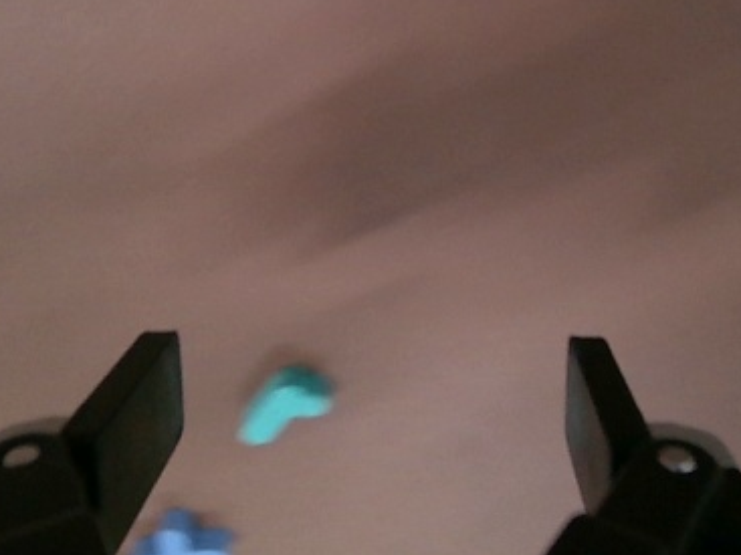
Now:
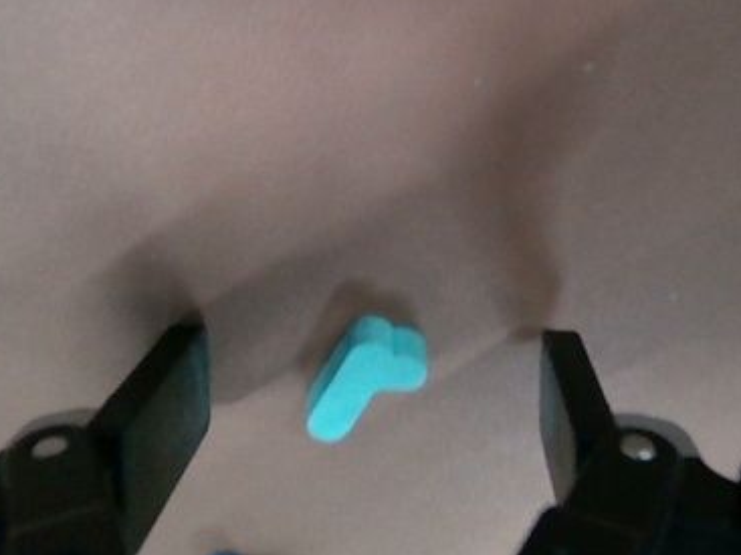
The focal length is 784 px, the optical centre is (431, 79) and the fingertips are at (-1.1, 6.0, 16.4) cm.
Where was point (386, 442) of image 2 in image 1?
[298, 447]
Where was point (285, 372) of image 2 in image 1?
[221, 400]
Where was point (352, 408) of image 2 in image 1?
[272, 425]
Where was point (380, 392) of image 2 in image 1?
[295, 416]
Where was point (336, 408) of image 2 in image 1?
[259, 424]
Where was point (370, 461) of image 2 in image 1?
[282, 458]
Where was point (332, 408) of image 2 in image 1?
[256, 424]
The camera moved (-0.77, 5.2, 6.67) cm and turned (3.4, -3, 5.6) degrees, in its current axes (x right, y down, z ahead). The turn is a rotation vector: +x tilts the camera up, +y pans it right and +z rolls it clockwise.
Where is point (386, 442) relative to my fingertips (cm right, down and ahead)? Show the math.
Match in image 1: (298, 447)
Lens distortion: small
Without the rotation = (298, 447) rotated by (-3.4, 3, -5.6) degrees = (376, 512)
Disparity in y = 512 - 442 = 70 px
Pixels from centre = 512 - 79 = 433 px
Depth = (focal length × move down - pixels from centre × move ahead) / disparity = (784 × 5.2 - 433 × 6.67) / 70 = (4076.8 - 2888.11) / 70 = 1188.69 / 70 = 17.0 cm
Right of the camera = (x - centre x) × depth / focal length = (386 - 431) × 17.0 / 784 = -1.0 cm
Down from the camera = (y - centre y) × depth / focal length = (442 - 79) × 17.0 / 784 = 7.9 cm
Offset = (right, down, depth) - fingertips = (-1.0, 7.9, 17.0) - (-1.1, 6.0, 16.4) = (0.1, 1.9, 0.6) cm
If I closed now, would that point be between the fingertips? no
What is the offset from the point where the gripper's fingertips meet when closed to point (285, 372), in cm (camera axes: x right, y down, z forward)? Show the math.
Match in image 1: (221, 400)
Lens distortion: small
Without the rotation = (221, 400) rotated by (-3.4, 3, -5.6) degrees = (294, 469)
Disparity in y = 469 - 372 = 97 px
Pixels from centre = 469 - 79 = 390 px
Depth = (focal length × move down - pixels from centre × move ahead) / disparity = (784 × 5.2 - 390 × 6.67) / 97 = (4076.8 - 2601.3) / 97 = 1475.5 / 97 = 15.2 cm
Right of the camera = (x - centre x) × depth / focal length = (285 - 431) × 15.2 / 784 = -2.8 cm
Down from the camera = (y - centre y) × depth / focal length = (372 - 79) × 15.2 / 784 = 5.7 cm
Offset = (right, down, depth) - fingertips = (-2.8, 5.7, 15.2) - (-1.1, 6.0, 16.4) = (-1.7, -0.3, -1.2) cm
If I closed now, would that point be between the fingertips? yes
